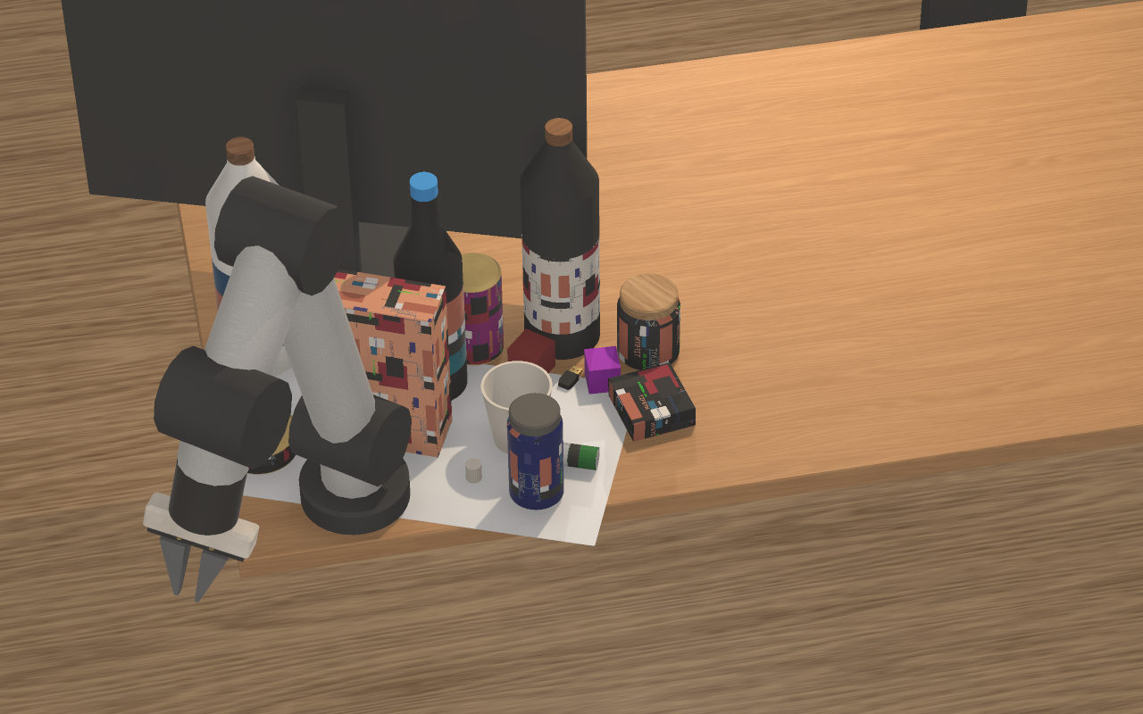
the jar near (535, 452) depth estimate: 3.58 m
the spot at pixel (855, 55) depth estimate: 4.22 m
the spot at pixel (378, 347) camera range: 3.61 m
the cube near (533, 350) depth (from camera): 3.78 m
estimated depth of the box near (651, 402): 3.73 m
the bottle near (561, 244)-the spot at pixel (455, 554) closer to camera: the bottle near (561, 244)
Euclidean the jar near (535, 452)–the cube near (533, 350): 0.23 m
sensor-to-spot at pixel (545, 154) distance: 3.66 m
